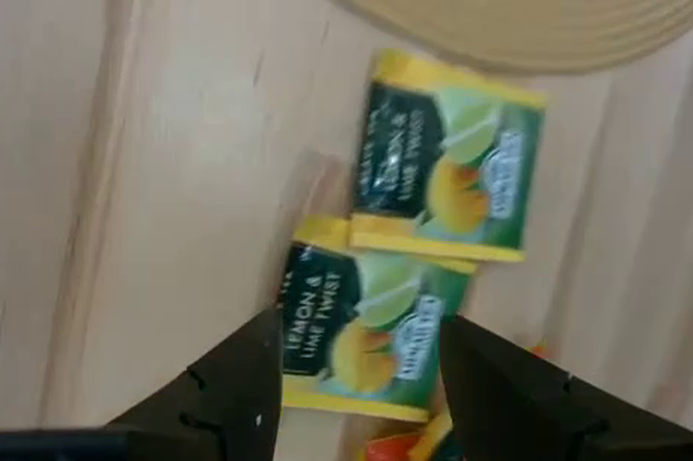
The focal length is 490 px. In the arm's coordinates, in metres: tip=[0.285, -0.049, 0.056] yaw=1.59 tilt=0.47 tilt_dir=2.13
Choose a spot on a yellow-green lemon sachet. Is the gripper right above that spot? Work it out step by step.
Yellow-green lemon sachet: pixel (374, 332)
Where the gripper would land: (290, 292)
Offset right in the image ~ 0.031 m
Offset up in the image ~ -0.017 m
Image right, in the arm's axes = (cos(yaw), sin(yaw)) = (cos(1.59), sin(1.59)) = (-0.019, 1.000)
Image up, in the arm's axes = (-sin(yaw), cos(yaw)) = (-1.000, -0.019)
Move = offset right * image right + offset up * image up = 0.031 * (-0.019, 1.000) + (-0.017) * (-1.000, -0.019) = (0.016, 0.031) m
Goal = tip + move = (0.285, -0.049) + (0.016, 0.031) = (0.301, -0.018) m
Distance to move = sqrt(0.016**2 + 0.031**2) = 0.035 m
Lined up (within 0.02 m)? 0.035 >= 0.02, so no
